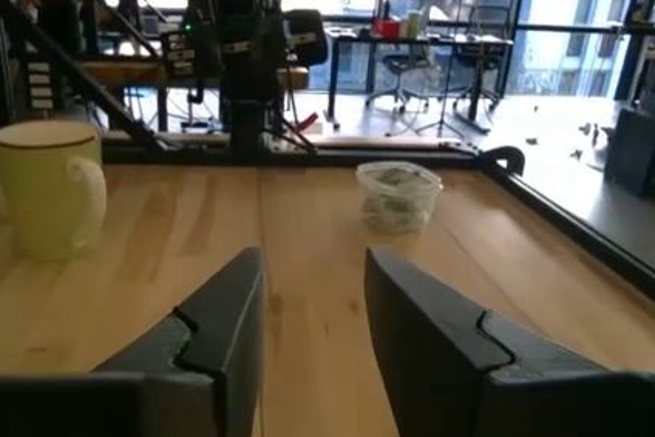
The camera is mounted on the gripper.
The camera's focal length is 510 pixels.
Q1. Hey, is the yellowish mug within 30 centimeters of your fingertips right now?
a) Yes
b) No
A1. b

